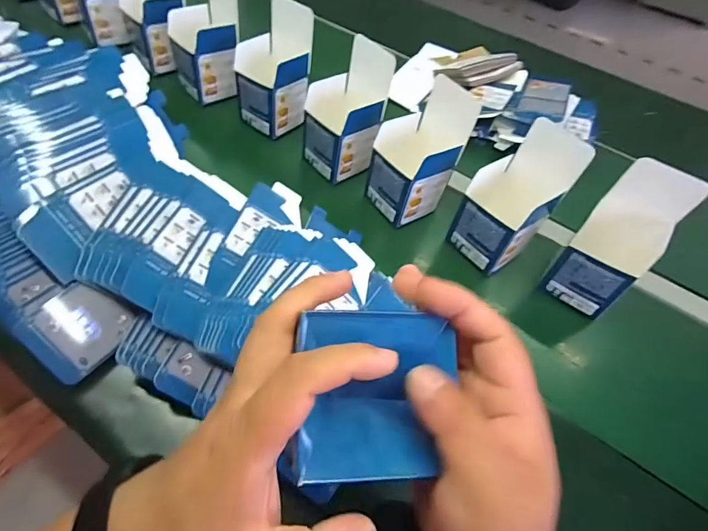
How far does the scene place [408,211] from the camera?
0.581 m

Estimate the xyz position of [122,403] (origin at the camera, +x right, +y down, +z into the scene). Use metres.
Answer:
(-0.234, 0.139, 0.413)

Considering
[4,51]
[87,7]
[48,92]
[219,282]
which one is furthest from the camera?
[87,7]

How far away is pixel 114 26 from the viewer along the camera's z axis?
0.757 metres

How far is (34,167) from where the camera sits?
0.426m

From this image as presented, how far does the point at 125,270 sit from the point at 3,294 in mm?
124

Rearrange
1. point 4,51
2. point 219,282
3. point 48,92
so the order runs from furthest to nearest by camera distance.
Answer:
point 4,51 > point 48,92 > point 219,282

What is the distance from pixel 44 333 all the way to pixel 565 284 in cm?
59.6

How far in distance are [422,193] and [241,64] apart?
35.1cm

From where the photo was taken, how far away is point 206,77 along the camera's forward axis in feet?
2.212

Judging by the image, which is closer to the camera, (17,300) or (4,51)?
(17,300)

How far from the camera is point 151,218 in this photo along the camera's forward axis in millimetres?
449

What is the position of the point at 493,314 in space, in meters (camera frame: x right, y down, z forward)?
(0.069, 0.024, 0.209)

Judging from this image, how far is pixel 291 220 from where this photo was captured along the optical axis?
52.2 centimetres

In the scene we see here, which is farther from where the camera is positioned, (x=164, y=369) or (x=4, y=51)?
(x=4, y=51)

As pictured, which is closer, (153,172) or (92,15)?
(153,172)

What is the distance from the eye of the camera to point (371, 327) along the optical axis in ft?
0.719

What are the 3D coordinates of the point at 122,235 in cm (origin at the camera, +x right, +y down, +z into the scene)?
(-24.8, -3.3, 43.1)

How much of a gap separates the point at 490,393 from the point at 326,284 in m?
0.098

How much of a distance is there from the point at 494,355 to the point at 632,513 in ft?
1.181

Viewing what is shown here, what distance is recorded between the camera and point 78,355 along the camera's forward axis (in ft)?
1.339

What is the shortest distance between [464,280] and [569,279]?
13.1 centimetres

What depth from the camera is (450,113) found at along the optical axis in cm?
53.8
